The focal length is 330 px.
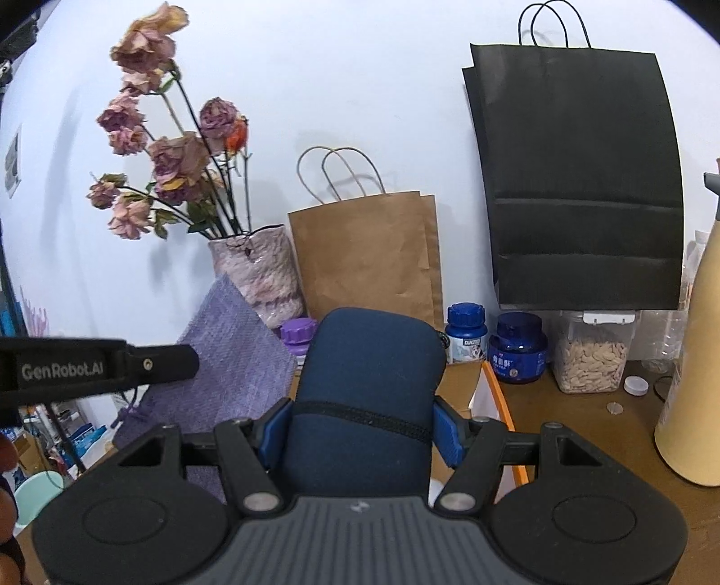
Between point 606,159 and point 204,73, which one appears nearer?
point 606,159

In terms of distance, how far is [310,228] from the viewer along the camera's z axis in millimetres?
464

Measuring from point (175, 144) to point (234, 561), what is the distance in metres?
0.422

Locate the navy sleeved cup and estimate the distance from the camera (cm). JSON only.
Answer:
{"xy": [364, 386], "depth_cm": 12.3}

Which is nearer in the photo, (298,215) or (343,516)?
(343,516)

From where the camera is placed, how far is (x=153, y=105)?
1.688ft

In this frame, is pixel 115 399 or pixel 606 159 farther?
pixel 115 399

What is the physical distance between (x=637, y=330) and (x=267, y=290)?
0.587m

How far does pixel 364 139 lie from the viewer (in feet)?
1.455

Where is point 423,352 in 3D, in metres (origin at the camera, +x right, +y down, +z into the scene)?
(0.026, 0.012, 0.138)

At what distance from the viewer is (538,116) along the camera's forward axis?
0.278 m

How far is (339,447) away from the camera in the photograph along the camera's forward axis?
0.109m

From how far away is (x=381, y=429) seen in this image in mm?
114

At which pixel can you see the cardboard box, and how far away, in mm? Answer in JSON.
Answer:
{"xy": [492, 391], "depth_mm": 309}

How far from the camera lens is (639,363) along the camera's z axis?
0.397m

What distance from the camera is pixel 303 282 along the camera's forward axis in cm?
50.9

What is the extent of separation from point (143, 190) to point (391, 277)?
2.025 ft

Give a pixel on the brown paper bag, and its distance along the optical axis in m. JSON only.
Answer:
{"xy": [369, 251], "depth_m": 0.431}

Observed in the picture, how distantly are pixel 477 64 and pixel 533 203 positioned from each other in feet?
0.582

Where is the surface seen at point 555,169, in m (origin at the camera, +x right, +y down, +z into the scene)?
(0.213, -0.169, 0.292)
